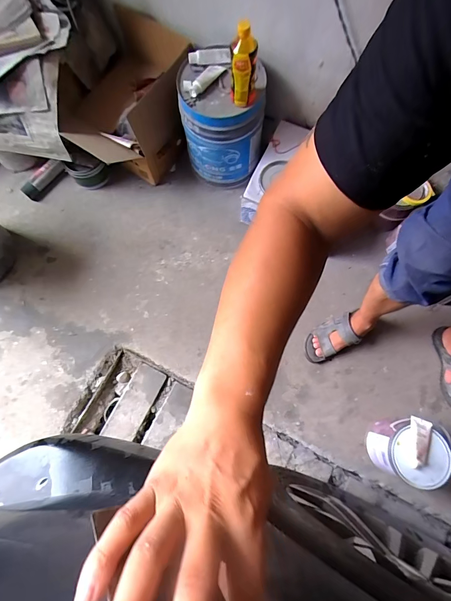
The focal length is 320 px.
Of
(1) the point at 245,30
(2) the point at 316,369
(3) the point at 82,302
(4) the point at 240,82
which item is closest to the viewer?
(1) the point at 245,30

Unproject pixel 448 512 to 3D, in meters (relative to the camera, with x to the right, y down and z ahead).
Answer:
(0.650, 0.619, 0.934)

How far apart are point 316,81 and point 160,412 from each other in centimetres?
111.2

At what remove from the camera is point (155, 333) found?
3.590 feet

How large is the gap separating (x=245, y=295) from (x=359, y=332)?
2.712 feet

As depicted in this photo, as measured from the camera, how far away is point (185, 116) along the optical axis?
37.12 inches

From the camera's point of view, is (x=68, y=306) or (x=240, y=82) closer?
(x=240, y=82)

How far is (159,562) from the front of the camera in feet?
0.540

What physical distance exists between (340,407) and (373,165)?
0.917 metres

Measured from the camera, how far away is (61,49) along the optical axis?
3.025 ft

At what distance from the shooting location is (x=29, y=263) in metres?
1.192

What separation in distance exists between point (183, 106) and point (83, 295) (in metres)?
0.699

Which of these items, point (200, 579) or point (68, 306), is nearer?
point (200, 579)

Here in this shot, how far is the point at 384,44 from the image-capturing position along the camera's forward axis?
0.214m

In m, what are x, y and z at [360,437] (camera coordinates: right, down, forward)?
(0.413, 0.418, 0.978)

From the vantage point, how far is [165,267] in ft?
3.761

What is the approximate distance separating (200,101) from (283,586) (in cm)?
100.5

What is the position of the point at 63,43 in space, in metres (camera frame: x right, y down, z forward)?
(-0.460, -0.731, 0.908)

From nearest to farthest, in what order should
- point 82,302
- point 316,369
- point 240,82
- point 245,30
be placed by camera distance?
1. point 245,30
2. point 240,82
3. point 316,369
4. point 82,302

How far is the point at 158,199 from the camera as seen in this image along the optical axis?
46.16 inches

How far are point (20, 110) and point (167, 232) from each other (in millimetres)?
556

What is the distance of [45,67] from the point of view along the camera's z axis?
960mm

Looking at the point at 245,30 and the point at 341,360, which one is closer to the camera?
the point at 245,30
